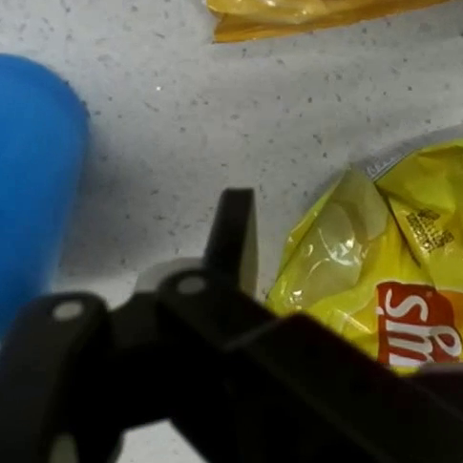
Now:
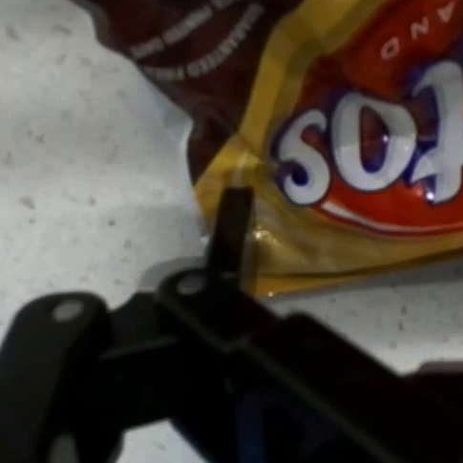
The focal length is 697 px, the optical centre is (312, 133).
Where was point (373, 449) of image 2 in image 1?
on the gripper
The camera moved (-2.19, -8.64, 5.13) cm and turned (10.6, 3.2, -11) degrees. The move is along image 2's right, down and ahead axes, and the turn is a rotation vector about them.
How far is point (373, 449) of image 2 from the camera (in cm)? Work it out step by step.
Same point in image 1: it moves with the camera, so can't triangulate
Estimated depth ≈ 7.2 cm
